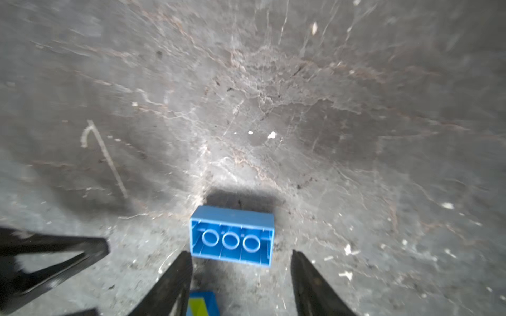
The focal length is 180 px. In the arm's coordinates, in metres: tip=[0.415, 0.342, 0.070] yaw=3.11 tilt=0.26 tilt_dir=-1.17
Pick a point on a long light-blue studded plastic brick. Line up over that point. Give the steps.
Long light-blue studded plastic brick: pixel (230, 235)
Spot straight below the gripper: (251, 218)
Offset right in the picture ≈ -0.016 m
Offset up in the picture ≈ -0.014 m
Picture right, in the arm's axes = (cos(yaw), sin(yaw)) = (cos(3.11), sin(3.11)) = (-1.000, 0.032)
Picture up, in the arm's axes = (-sin(yaw), cos(yaw)) = (-0.032, -1.000)
Move = offset right × picture right + offset up × picture up = -0.016 × (-1.000, 0.032) + (-0.014) × (-0.032, -1.000) = (0.016, 0.013) m
New position = tip + move = (0.415, 0.342) + (0.016, 0.013) = (0.431, 0.355) m
Distance to move = √(0.016² + 0.013²) = 0.021 m
Lined up before the move (within 0.02 m)? 0.021 ≥ 0.02, so no
